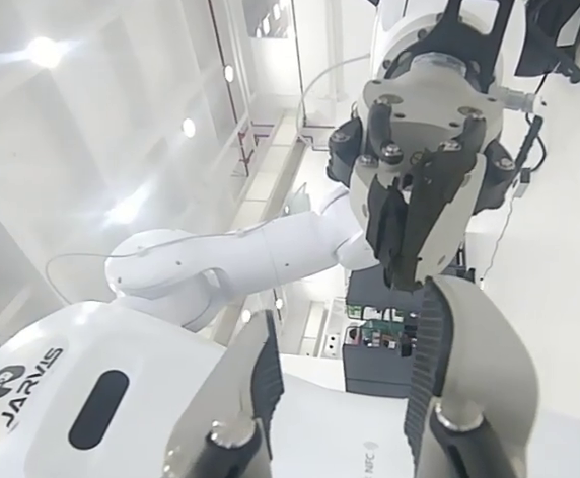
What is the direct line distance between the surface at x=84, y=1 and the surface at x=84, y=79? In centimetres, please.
70.5
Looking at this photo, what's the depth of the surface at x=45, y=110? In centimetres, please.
474.8
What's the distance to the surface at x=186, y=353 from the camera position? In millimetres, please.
424
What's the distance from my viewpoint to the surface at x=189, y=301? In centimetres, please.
61.4
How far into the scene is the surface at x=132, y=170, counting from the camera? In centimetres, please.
563.7
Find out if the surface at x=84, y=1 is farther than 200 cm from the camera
yes
